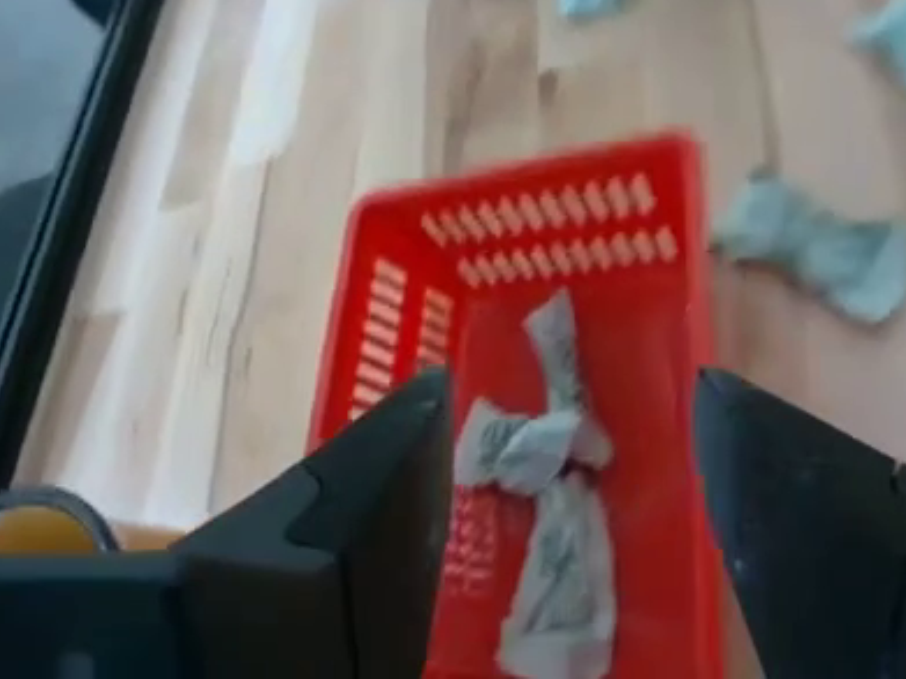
- Distance from the jaw tips to the red basket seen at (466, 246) along the approach axis?
- About 13.9 cm.
- side-to-side offset of the red basket from fingertips
- 2.4 cm to the left.
